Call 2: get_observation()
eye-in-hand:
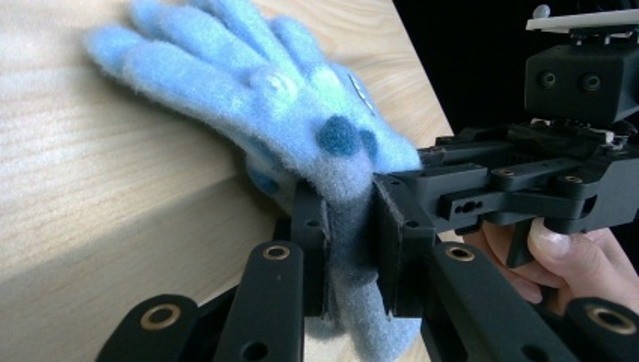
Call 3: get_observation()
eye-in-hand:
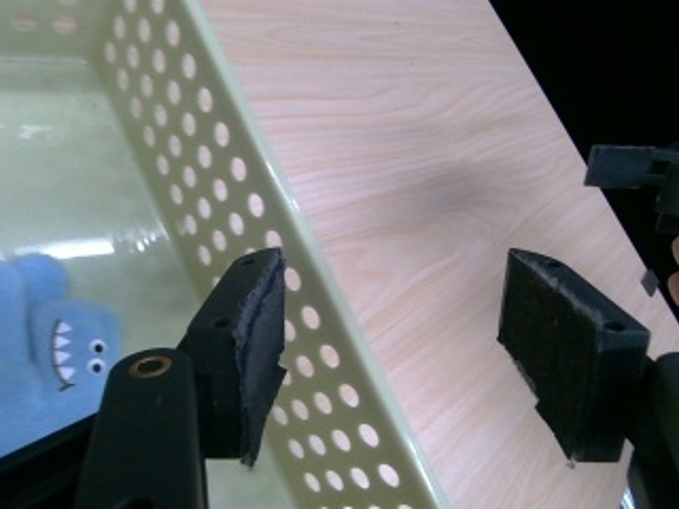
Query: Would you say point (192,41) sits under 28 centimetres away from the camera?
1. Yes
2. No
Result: 1.
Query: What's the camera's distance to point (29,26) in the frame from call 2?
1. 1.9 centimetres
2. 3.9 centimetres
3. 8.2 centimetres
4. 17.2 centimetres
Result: 3.
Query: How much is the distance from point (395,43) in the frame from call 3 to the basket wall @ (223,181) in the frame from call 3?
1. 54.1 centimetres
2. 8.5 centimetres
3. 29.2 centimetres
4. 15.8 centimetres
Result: 3.
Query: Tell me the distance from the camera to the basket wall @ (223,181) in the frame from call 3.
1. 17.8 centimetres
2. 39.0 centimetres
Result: 1.
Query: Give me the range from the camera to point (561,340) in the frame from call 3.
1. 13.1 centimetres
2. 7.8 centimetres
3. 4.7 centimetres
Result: 2.
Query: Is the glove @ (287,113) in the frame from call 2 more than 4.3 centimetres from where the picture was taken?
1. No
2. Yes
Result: 2.
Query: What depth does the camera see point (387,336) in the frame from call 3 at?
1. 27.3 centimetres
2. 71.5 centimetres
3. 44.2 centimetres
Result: 1.
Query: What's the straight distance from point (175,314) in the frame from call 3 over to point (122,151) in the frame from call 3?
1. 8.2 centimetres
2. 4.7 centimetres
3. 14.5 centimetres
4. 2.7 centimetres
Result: 1.
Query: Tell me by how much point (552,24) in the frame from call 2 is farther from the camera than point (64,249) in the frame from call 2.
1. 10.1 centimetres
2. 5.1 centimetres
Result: 1.
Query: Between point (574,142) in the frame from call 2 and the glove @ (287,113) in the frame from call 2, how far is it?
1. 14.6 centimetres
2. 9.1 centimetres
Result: 1.
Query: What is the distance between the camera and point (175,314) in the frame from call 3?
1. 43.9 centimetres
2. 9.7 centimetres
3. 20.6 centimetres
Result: 3.
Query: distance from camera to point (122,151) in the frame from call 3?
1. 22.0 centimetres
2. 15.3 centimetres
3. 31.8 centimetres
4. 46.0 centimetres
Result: 1.
